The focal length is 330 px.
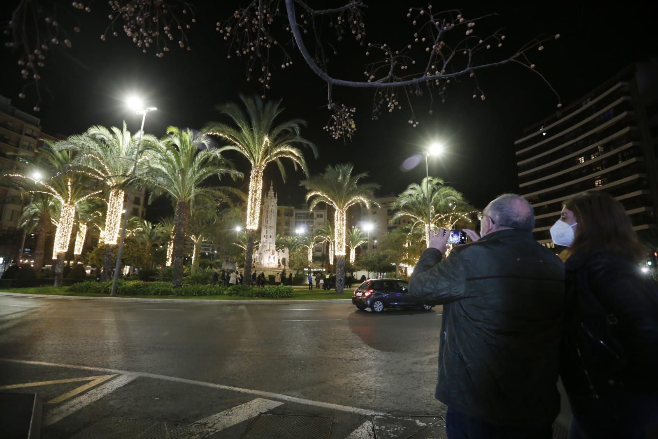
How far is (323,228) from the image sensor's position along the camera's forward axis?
186ft

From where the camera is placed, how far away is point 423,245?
37.2 m

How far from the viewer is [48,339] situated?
24.7 feet

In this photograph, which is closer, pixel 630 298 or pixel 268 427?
pixel 630 298

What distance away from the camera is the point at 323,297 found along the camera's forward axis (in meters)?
20.8

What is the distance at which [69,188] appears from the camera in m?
25.3

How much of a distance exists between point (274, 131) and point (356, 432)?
19.7 m

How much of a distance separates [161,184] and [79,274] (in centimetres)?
1414

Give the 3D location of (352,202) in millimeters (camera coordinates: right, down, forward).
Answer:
(1993, -1426, 27219)

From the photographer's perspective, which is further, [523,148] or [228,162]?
[523,148]

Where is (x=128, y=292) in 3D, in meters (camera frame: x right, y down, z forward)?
(-12.77, 4.63, 20.77)

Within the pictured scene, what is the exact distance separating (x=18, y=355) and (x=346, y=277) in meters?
31.3

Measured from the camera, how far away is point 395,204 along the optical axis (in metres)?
32.8

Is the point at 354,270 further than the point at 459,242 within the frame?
Yes

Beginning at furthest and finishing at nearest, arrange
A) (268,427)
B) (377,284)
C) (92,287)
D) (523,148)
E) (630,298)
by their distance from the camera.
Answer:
(523,148) → (92,287) → (377,284) → (268,427) → (630,298)

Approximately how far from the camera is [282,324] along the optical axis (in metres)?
10.2

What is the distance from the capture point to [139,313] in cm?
1237

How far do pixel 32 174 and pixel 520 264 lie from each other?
32229 millimetres

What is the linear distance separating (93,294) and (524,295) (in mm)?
24838

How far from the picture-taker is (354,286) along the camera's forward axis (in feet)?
130

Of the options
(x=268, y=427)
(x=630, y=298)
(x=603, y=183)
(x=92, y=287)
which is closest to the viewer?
(x=630, y=298)

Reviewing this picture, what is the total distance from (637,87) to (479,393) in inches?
2760

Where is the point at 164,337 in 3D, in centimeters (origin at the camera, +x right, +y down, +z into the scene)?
(-405, 290, 802)
